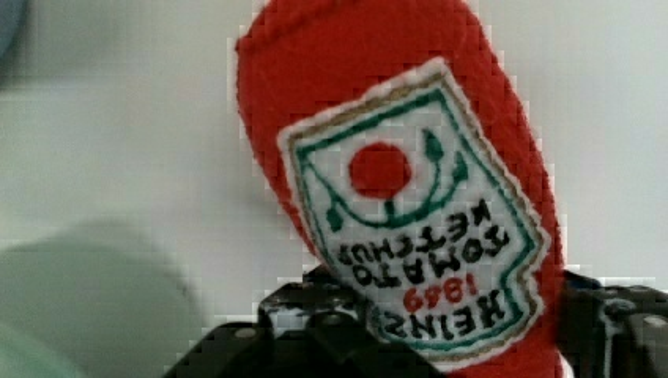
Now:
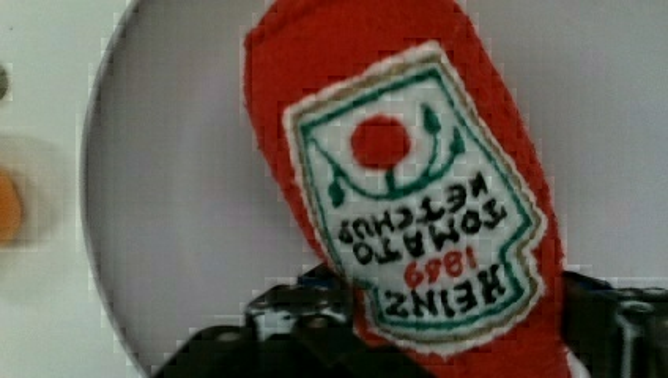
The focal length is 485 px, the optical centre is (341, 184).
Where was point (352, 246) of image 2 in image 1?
moved
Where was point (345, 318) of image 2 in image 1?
on the gripper
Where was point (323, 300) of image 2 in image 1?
on the gripper
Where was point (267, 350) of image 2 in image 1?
on the gripper
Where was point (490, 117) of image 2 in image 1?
moved
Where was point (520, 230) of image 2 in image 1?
moved
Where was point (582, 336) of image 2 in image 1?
on the gripper
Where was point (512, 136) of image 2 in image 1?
moved
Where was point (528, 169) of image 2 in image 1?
moved
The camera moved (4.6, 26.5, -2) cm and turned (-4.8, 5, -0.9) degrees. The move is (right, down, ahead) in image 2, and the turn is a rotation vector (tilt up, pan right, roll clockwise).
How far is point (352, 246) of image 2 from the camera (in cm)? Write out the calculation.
Same point in image 1: it moved, so can't triangulate
Estimated depth ≈ 14.0 cm
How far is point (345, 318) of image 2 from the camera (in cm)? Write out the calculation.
Same point in image 1: it moves with the camera, so can't triangulate
Estimated depth ≈ 11.4 cm
